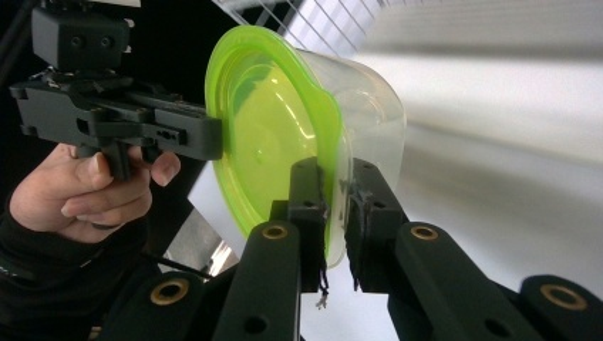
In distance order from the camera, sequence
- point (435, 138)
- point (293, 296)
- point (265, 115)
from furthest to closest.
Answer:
point (435, 138), point (265, 115), point (293, 296)

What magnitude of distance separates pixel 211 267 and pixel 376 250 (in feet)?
5.378

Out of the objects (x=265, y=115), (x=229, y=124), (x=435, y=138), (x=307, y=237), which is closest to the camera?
(x=307, y=237)

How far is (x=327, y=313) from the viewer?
1.020 ft

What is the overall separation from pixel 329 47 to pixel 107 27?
0.330 m

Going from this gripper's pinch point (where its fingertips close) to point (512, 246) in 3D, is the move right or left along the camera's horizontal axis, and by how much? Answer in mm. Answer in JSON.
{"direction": "right", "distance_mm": 151}

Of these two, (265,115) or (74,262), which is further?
(74,262)

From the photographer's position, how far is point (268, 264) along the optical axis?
0.060 m

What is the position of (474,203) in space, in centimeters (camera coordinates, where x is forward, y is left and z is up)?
(26.2, -14.7, -2.9)

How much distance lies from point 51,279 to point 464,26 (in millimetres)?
472

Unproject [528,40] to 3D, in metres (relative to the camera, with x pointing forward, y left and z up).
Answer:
(0.271, -0.201, 0.115)

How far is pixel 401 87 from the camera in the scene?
13.52 inches

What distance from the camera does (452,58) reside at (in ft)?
1.029

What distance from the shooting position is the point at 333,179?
10.3cm

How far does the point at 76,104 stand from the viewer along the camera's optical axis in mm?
171

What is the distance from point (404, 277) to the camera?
0.209 ft

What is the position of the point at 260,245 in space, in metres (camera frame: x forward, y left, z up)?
(0.066, 0.009, -0.016)

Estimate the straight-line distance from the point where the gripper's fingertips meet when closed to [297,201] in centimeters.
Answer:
3.4

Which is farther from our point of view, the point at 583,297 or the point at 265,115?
the point at 265,115

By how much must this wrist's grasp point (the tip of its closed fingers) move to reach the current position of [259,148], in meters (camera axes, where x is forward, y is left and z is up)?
(0.051, 0.031, 0.018)

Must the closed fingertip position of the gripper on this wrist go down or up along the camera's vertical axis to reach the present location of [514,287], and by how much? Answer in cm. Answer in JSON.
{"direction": "down", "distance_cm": 7.9}

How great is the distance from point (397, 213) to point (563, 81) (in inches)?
10.23

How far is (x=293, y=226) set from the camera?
0.239ft

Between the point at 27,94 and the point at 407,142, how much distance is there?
1.020ft

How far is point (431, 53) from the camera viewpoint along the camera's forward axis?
13.14 inches

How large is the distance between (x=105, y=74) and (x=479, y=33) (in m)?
0.335
